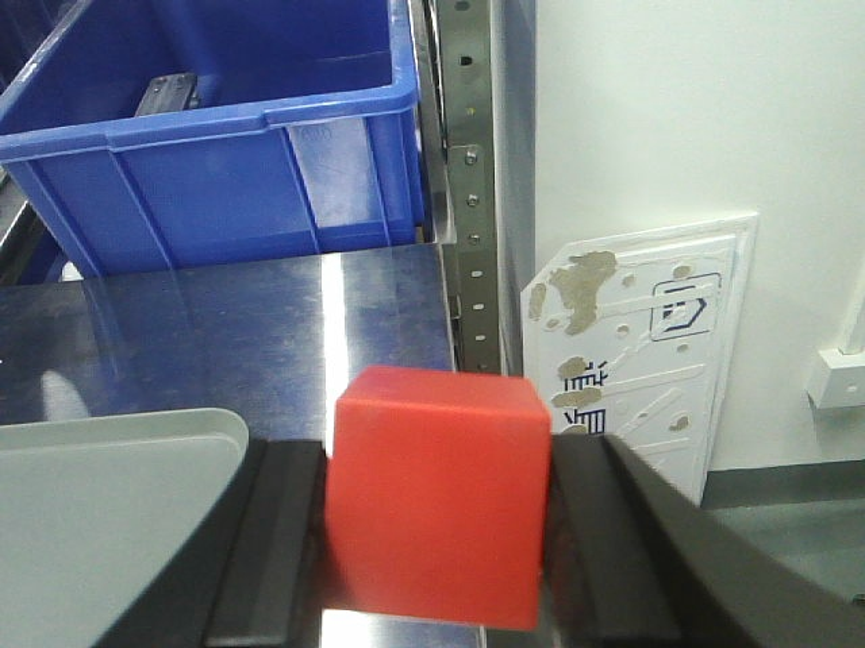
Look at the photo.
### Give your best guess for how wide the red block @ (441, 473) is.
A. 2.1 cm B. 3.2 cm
B.

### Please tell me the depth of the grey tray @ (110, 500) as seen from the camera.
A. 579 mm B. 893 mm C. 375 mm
C.

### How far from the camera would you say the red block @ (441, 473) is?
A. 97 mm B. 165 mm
A.

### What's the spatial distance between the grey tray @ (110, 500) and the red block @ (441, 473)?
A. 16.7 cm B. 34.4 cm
B.

